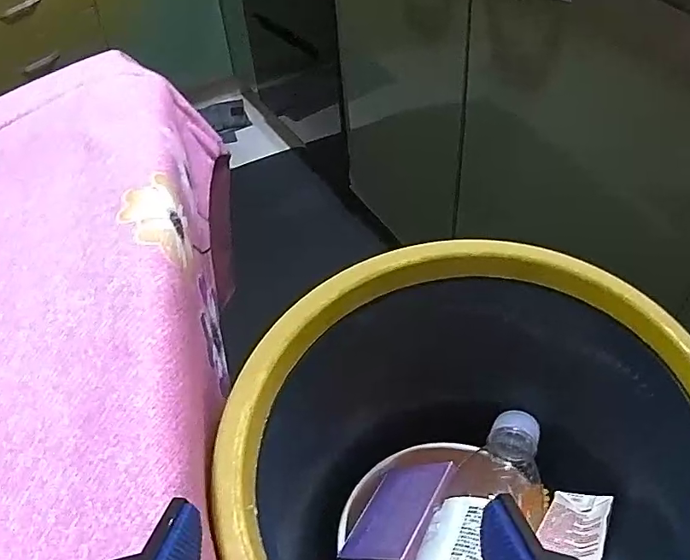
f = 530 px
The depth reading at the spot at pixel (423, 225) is 99.3 centimetres.
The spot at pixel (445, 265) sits 25.8 centimetres from the camera.
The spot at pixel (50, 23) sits 135.1 centimetres from the camera.
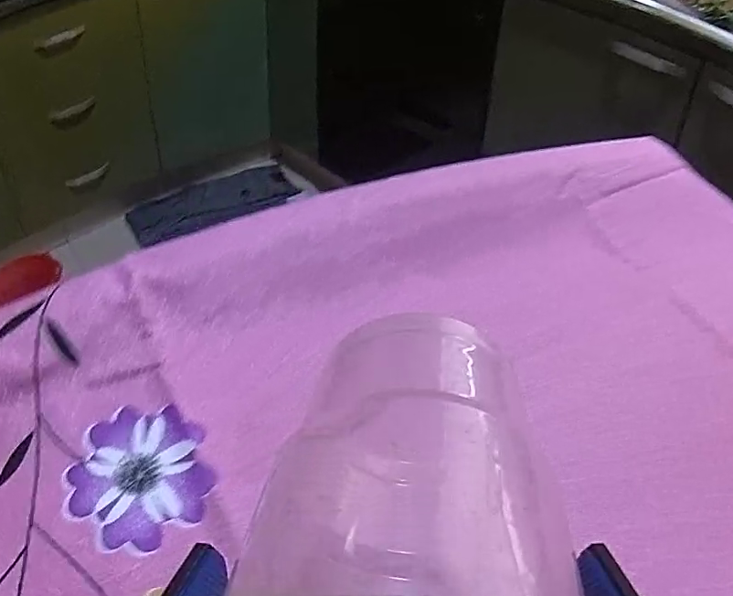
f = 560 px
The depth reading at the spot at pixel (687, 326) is 27.0 centimetres.
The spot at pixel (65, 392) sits 22.0 centimetres from the camera.
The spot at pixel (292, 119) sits 171.7 centimetres from the camera.
